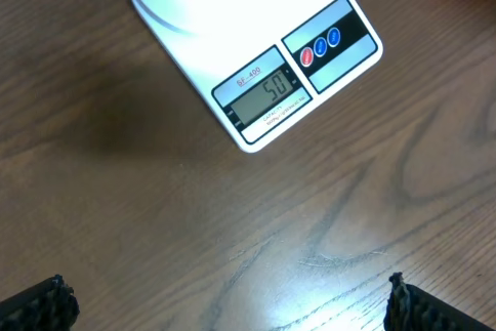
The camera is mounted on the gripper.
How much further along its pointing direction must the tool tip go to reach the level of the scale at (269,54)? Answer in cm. ~22.0 centimetres
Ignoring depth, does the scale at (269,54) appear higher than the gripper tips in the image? yes
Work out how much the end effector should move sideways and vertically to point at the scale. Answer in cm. 2.9 centimetres right / 4.8 centimetres up
